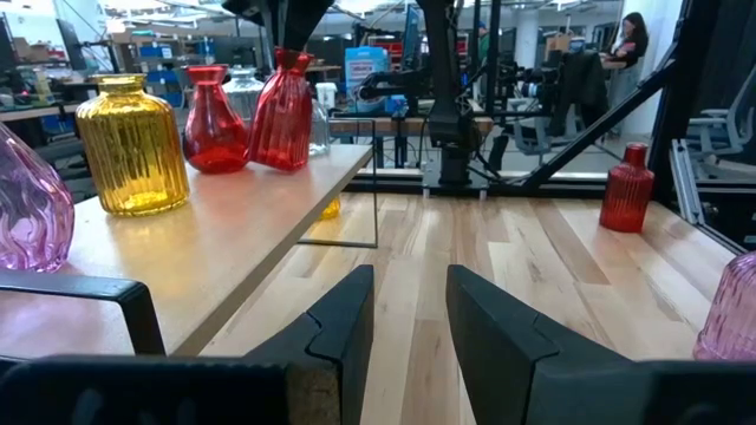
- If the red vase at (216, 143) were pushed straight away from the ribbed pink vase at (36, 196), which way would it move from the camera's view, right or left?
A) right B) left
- A
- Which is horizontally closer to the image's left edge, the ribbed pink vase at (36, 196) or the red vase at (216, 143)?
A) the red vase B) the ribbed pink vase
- B
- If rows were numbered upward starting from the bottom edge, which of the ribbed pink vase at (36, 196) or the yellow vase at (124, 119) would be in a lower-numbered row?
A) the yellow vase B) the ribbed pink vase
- B
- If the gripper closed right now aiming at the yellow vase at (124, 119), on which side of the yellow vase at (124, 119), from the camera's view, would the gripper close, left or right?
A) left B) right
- B
